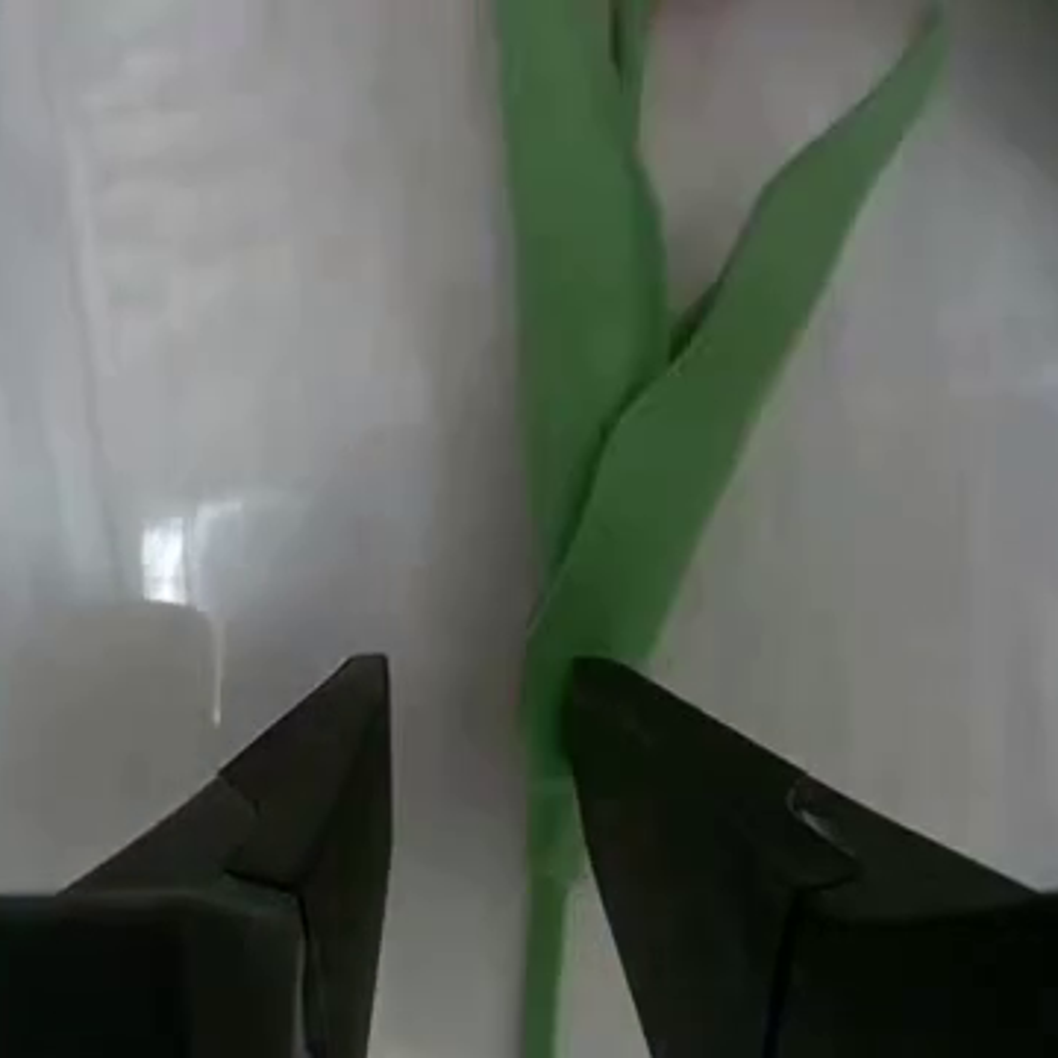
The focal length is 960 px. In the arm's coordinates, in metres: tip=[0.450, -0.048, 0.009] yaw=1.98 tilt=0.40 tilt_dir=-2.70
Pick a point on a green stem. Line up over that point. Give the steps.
Green stem: at (548, 889)
Where the gripper would land: (475, 691)
Offset right in the image ≈ 0.010 m
Offset up in the image ≈ -0.025 m
Image right, in the arm's axes = (cos(yaw), sin(yaw)) = (cos(1.98), sin(1.98)) = (-0.398, 0.917)
Image up, in the arm's axes = (-sin(yaw), cos(yaw)) = (-0.917, -0.398)
Move = offset right × image right + offset up × image up = 0.010 × (-0.398, 0.917) + (-0.025) × (-0.917, -0.398) = (0.019, 0.019) m
New position = tip + move = (0.450, -0.048) + (0.019, 0.019) = (0.469, -0.029) m
Distance to move = √(0.019² + 0.019²) = 0.027 m
Lined up before the move (within 0.02 m)? 0.027 ≥ 0.02, so no
